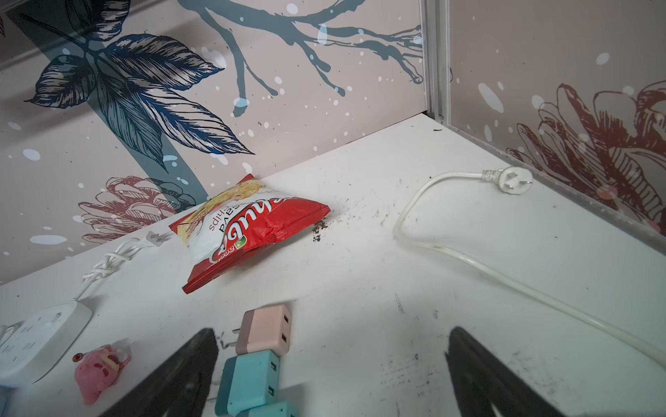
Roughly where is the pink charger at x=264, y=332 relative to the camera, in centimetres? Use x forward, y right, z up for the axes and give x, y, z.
(22.6, -6.5, -11.5)
